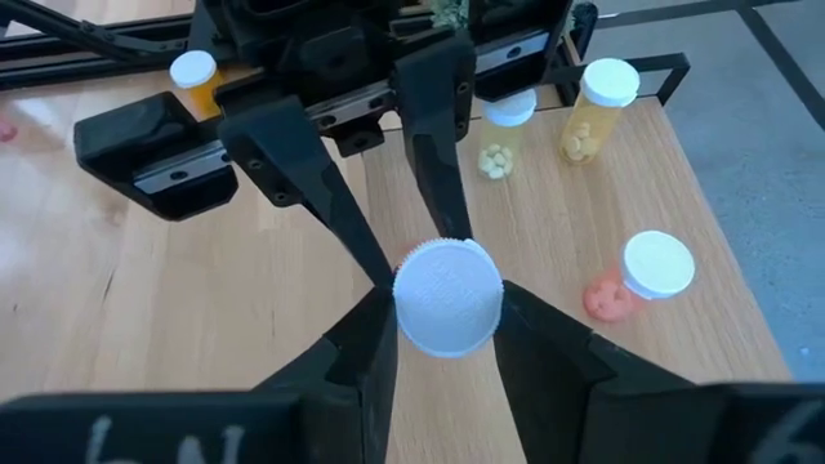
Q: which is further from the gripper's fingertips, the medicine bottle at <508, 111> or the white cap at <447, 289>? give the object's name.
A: medicine bottle
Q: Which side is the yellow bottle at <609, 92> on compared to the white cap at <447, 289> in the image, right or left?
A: right
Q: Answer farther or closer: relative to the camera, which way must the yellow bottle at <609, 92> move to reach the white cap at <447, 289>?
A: closer
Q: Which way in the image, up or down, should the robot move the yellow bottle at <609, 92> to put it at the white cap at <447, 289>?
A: down
